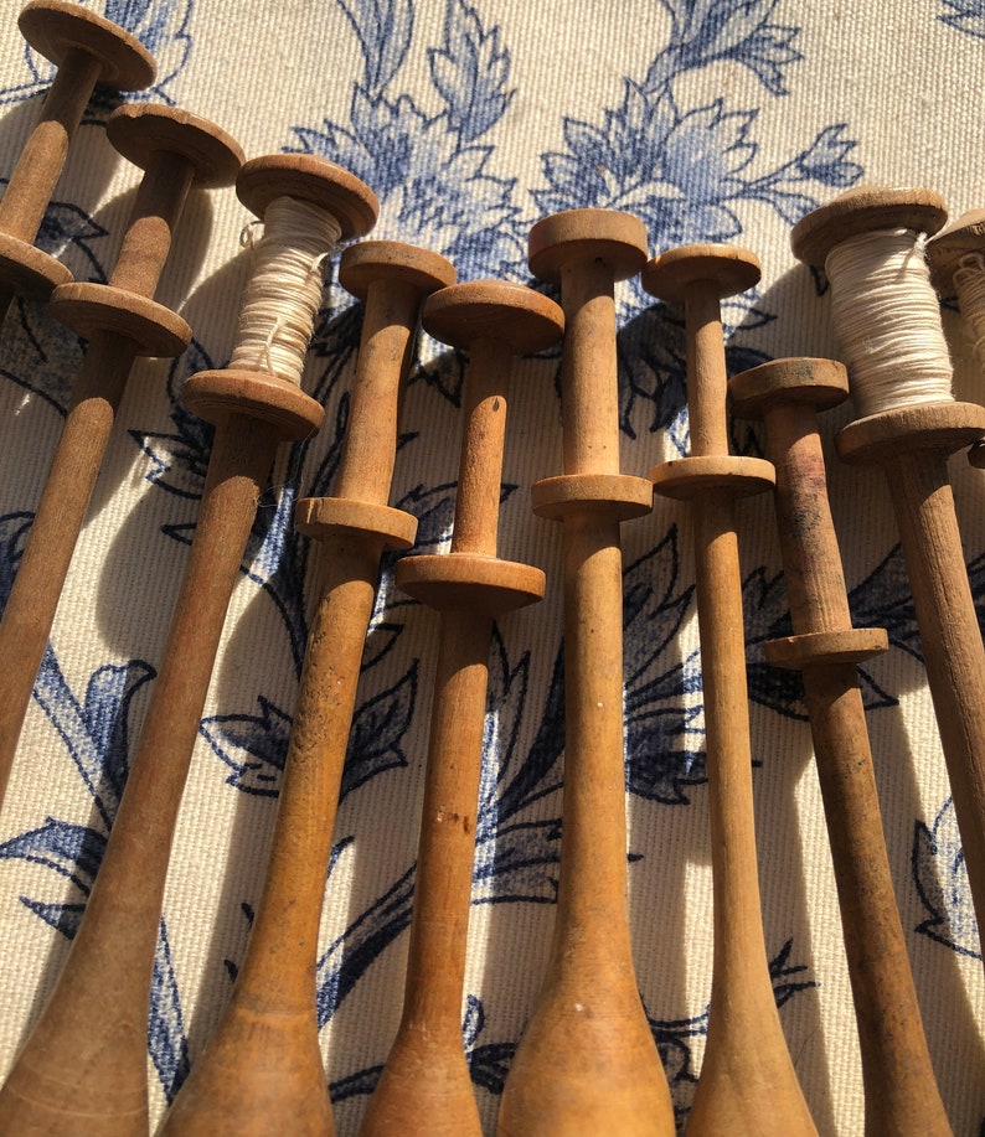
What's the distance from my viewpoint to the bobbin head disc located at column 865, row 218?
13 centimetres
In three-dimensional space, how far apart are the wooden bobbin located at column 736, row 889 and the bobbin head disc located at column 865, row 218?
6 centimetres
